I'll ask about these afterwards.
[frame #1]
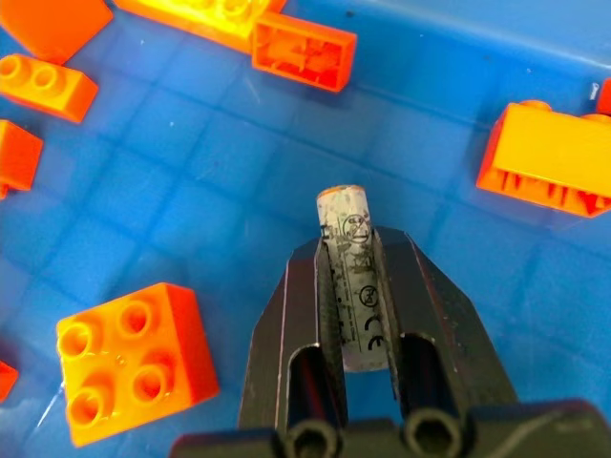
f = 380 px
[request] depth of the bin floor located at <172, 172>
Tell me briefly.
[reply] The bin floor located at <172, 172> sits about 13.1cm away.
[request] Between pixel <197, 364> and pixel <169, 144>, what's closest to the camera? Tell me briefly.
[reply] Going with pixel <197, 364>.
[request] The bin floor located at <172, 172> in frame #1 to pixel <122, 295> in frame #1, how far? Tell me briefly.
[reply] Around 4.4cm, point to point.
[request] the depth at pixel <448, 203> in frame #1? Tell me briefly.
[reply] The depth is 11.8cm.
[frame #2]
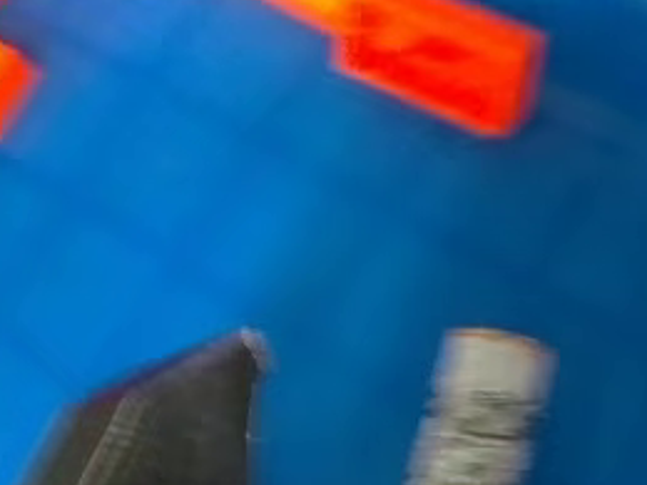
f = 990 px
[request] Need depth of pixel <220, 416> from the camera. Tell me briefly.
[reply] I'd say 10.0cm.
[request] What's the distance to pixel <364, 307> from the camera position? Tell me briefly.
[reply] 15.7cm from the camera.
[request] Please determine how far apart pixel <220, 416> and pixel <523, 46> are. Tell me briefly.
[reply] Just about 8.3cm.
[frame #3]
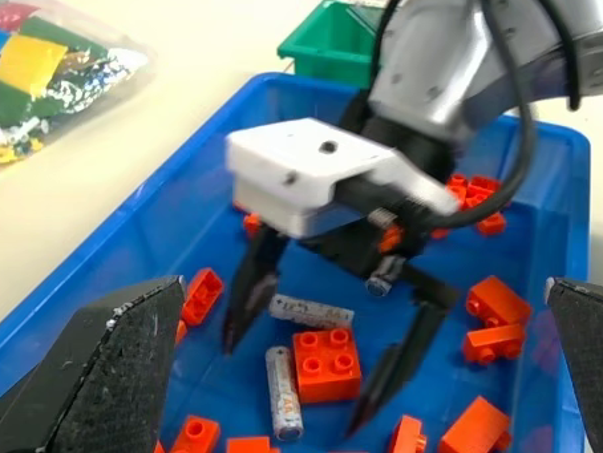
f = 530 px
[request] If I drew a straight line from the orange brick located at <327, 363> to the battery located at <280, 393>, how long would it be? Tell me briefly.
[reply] That's roughly 2.7cm.
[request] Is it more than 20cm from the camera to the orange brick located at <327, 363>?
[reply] Yes.
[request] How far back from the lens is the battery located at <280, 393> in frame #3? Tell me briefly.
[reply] 24.1cm.
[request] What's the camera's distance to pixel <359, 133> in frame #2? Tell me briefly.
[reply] Around 16.7cm.
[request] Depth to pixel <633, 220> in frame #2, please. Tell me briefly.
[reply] 14.9cm from the camera.
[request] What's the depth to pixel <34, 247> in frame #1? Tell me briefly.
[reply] I'd estimate 12.9cm.
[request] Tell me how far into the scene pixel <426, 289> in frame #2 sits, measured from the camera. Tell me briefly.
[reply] Somewhere near 15.5cm.
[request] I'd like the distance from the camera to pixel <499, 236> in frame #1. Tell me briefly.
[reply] It's roughly 11.3cm from the lens.
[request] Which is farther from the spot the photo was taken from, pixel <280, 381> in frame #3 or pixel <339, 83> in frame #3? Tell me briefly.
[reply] I'd go with pixel <339, 83> in frame #3.
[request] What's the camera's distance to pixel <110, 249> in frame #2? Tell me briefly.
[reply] 17.4cm.
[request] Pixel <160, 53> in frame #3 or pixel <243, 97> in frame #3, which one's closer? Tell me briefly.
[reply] The closer one is pixel <243, 97> in frame #3.
